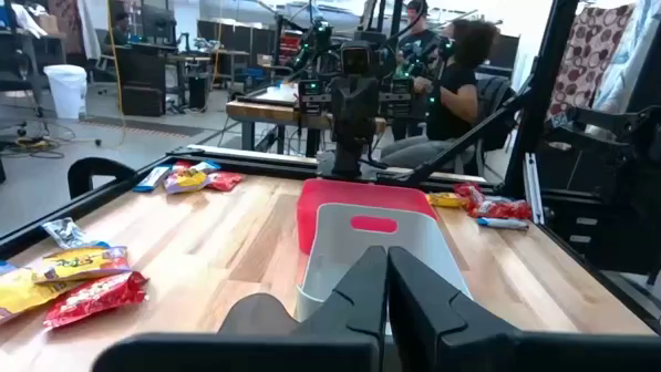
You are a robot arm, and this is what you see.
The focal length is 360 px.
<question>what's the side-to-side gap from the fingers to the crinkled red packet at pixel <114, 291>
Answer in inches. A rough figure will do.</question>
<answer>Left by 9 in</answer>
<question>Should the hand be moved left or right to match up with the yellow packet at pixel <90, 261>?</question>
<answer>Left</answer>
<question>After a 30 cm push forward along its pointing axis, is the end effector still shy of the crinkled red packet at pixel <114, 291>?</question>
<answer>Nope</answer>
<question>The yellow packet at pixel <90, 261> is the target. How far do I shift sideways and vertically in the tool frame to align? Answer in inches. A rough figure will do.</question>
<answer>Left by 12 in and down by 5 in</answer>
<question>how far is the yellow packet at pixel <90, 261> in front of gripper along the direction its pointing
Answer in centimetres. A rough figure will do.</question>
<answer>About 23 cm</answer>
